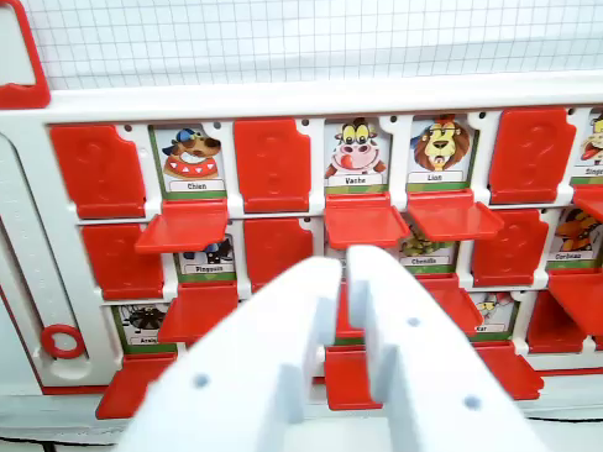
What's the range from the camera to the Chien card at x=193, y=159? 0.164 meters.
Need depth of the Lion card at x=440, y=147 from the camera. 0.164 meters.
Along the viewing direction, how far away is the Vache card at x=356, y=153? 0.164 meters.
How far away from the viewer does the white board at x=309, y=95 sit? 0.147 meters.
Distance of the spot at x=33, y=326 from the lens? 0.191 meters.
How much distance separates the camera from the spot at x=298, y=451? 0.218 meters.
Q: distance between the white board at x=309, y=95 and the Lion card at x=440, y=147? 0.055 meters.
